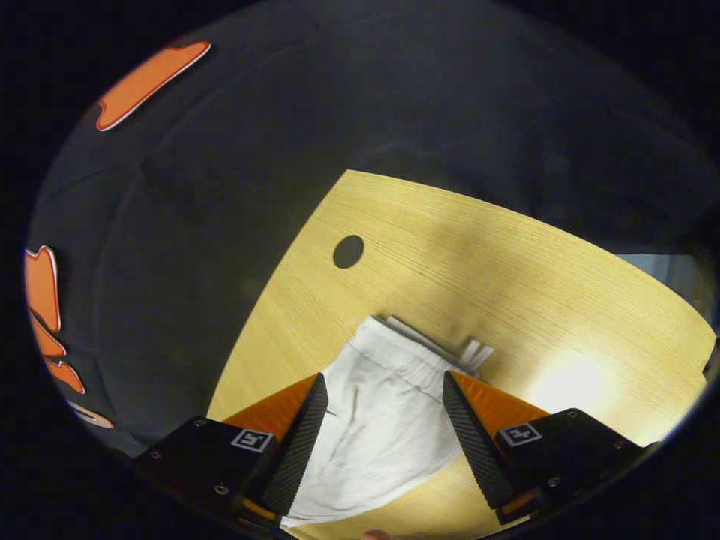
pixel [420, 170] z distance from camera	0.526 metres.
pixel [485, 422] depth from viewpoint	0.071 metres.
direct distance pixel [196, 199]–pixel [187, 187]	0.029 metres.
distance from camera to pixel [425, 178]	0.526 metres.
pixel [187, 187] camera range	0.275 metres.
